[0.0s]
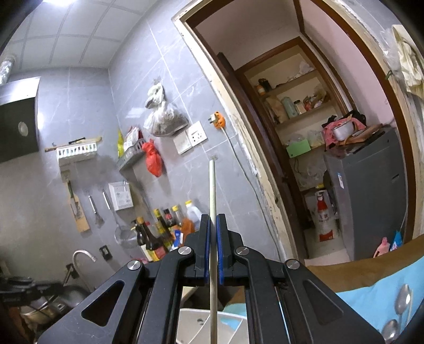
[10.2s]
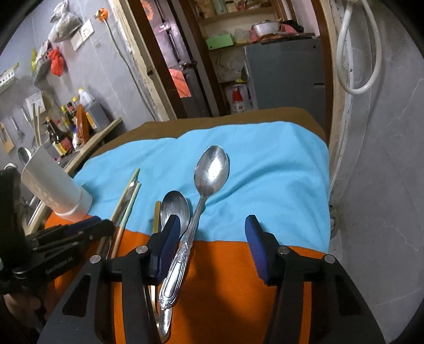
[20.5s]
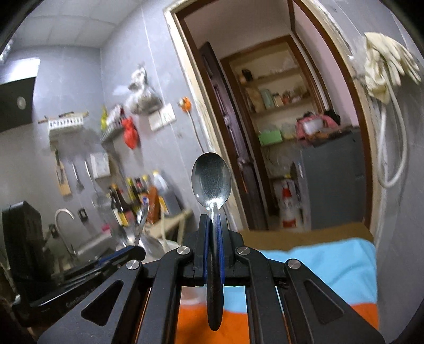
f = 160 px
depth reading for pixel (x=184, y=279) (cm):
6
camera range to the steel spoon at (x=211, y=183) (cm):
13
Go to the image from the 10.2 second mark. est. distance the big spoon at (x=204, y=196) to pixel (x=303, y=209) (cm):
9
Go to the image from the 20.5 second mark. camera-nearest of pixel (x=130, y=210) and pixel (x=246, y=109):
pixel (x=130, y=210)
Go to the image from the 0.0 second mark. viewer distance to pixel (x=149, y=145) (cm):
79
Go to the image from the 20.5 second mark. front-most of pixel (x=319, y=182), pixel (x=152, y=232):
pixel (x=152, y=232)
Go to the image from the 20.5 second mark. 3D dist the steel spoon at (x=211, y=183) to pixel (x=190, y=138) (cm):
64
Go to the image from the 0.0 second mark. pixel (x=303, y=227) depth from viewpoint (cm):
164
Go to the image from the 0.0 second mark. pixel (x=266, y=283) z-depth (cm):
6
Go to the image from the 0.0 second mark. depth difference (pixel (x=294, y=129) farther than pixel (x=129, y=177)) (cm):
62
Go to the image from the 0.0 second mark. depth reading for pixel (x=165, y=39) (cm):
64
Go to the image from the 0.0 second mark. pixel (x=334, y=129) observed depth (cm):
89
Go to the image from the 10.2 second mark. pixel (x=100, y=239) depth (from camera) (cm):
16
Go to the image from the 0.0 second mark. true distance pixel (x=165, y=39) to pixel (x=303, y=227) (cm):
216
